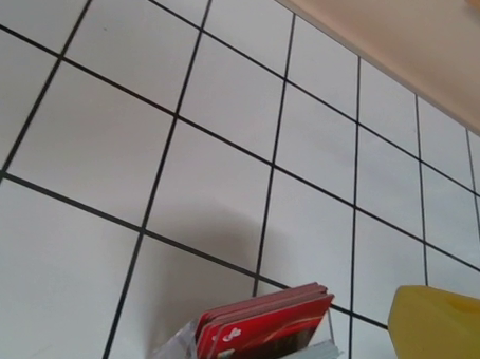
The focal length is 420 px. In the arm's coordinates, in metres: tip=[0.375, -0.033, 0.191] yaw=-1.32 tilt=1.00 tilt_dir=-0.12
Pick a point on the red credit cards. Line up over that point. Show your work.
Red credit cards: pixel (266, 324)
Where the gripper would land: (31, 330)
Error right in the picture ~ 0.114 m
Error up in the picture ~ 0.003 m
Picture right, in the arm's axes = (cos(yaw), sin(yaw)) = (cos(-1.32), sin(-1.32)) = (0.248, -0.969)
Picture up, in the arm's axes = (-sin(yaw), cos(yaw)) = (0.969, 0.248)
Move = error right * picture right + error up * picture up = 0.114 * (0.248, -0.969) + 0.003 * (0.969, 0.248) = (0.031, -0.110) m
Goal = tip + move = (0.375, -0.033) + (0.031, -0.110) = (0.406, -0.143) m
Length of the move = sqrt(0.031**2 + (-0.110)**2) = 0.114 m
Lined up before moving (within 0.02 m)? 0.114 >= 0.02, so no
